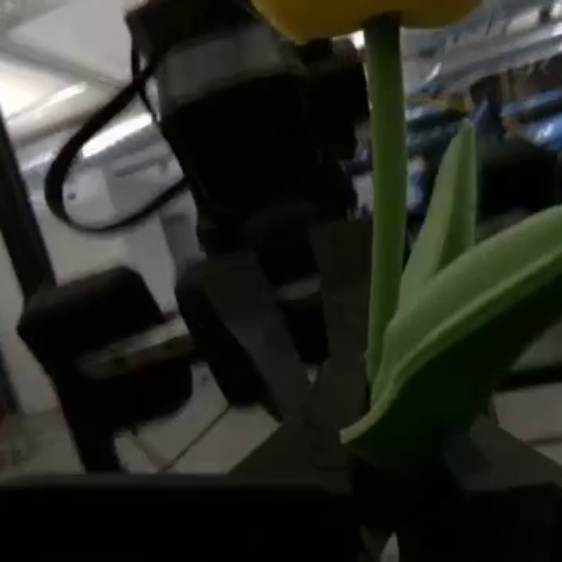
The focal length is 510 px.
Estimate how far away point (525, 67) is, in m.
5.137
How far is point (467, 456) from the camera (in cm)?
6.4
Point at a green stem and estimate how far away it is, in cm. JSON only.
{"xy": [384, 67], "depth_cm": 8.6}
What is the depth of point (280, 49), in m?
0.165
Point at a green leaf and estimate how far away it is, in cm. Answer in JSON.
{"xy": [515, 283], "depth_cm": 5.8}
